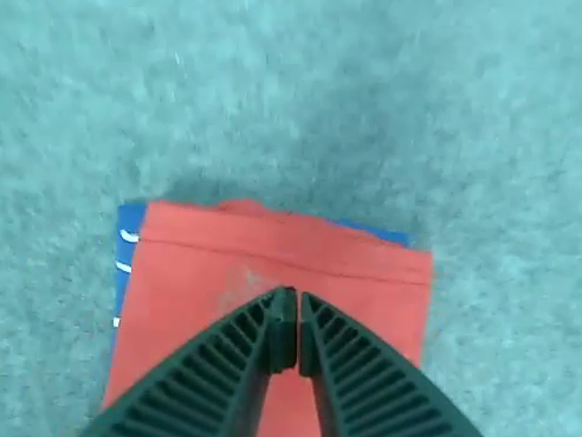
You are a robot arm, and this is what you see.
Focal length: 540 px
[request] Depth to the spot at pixel <466, 267>, please.
Options: 0.304 m | 0.469 m
[reply] 0.304 m
[request] what depth is the red shirt at <368, 288> at
Options: 0.244 m | 0.053 m | 0.525 m | 0.114 m
[reply] 0.244 m
[request] the camera and the spot at pixel <66, 288> less than 0.5 m apart?
Options: Yes | No
[reply] Yes
[request] What's the camera's distance to the spot at pixel <368, 278>?
Options: 0.245 m | 0.087 m | 0.146 m
[reply] 0.245 m
[request] Guess how far the folded blue shirt at <128, 227> is from the lens.
Options: 0.418 m | 0.145 m | 0.247 m
[reply] 0.247 m
[request] Distance of the spot at pixel <17, 243> from the lens?
Options: 0.252 m | 0.152 m | 0.693 m | 0.418 m
[reply] 0.252 m
[request] Q: distance between the red shirt at <368, 288> and the spot at pixel <466, 267>?
Options: 0.089 m | 0.173 m
[reply] 0.089 m
